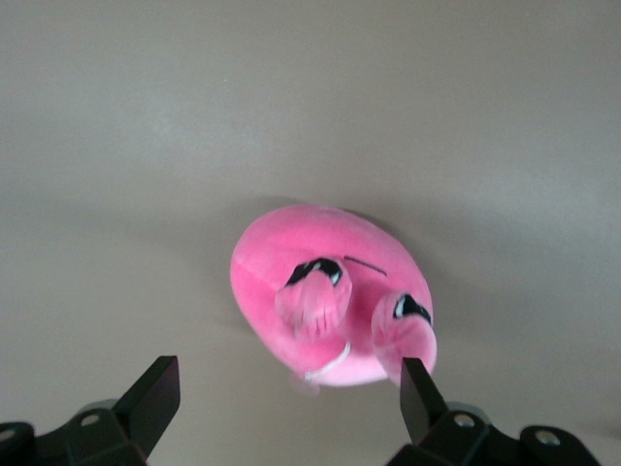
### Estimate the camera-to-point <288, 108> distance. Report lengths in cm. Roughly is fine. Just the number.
38

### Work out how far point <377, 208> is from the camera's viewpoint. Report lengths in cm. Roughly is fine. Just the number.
40

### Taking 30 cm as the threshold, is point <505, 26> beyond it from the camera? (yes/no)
Yes

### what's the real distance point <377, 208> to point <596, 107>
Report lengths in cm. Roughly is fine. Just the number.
24

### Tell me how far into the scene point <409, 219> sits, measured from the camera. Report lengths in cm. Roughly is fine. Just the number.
40

